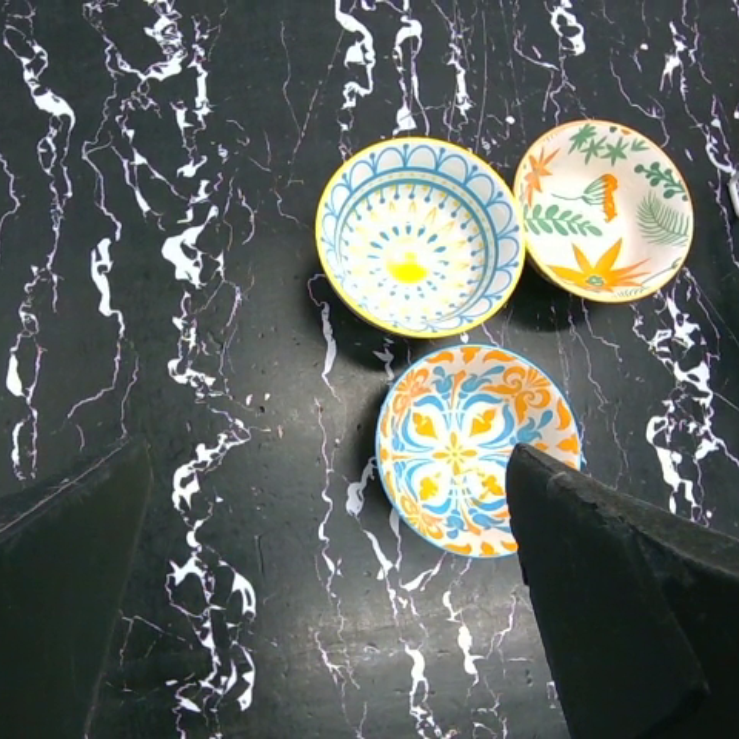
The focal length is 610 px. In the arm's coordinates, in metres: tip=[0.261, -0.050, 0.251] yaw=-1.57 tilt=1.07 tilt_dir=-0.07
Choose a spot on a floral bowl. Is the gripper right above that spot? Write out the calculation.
Floral bowl: at (605, 199)
Going straight down, the gripper lands at: (279, 475)
Offset right in the picture ≈ 0.223 m
Offset up in the picture ≈ 0.194 m
Picture right, in the arm's axes = (cos(yaw), sin(yaw)) = (cos(-1.57), sin(-1.57)) = (0.001, -1.000)
Picture up, in the arm's axes = (-sin(yaw), cos(yaw)) = (1.000, 0.001)
Move = offset right · picture right + offset up · picture up = 0.223 · (0.001, -1.000) + 0.194 · (1.000, 0.001) = (0.194, -0.223) m
Target = tip + move = (0.261, -0.050) + (0.194, -0.223) = (0.455, -0.273) m
Length of the move = √(0.194² + (-0.223)²) = 0.296 m
Lined up (within 0.02 m)? 0.296 ≥ 0.02, so no
